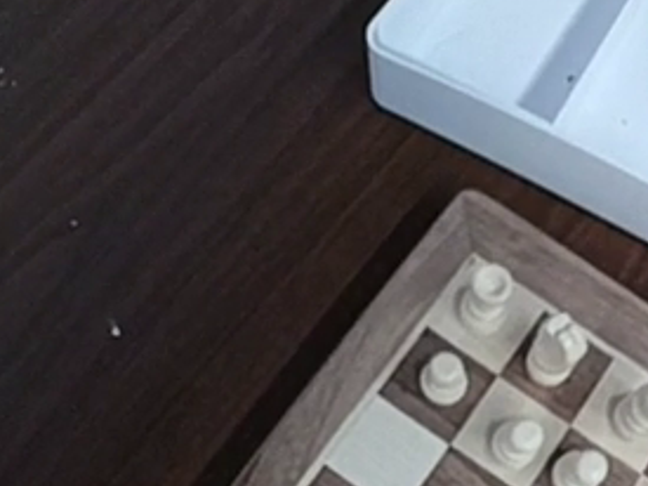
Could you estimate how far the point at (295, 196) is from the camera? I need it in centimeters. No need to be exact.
33
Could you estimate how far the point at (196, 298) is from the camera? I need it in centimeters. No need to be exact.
32
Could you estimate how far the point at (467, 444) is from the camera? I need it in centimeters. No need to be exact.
26
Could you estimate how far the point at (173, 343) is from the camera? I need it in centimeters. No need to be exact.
31
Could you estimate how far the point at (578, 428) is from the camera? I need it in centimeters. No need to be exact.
26
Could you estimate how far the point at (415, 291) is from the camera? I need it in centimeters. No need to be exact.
28
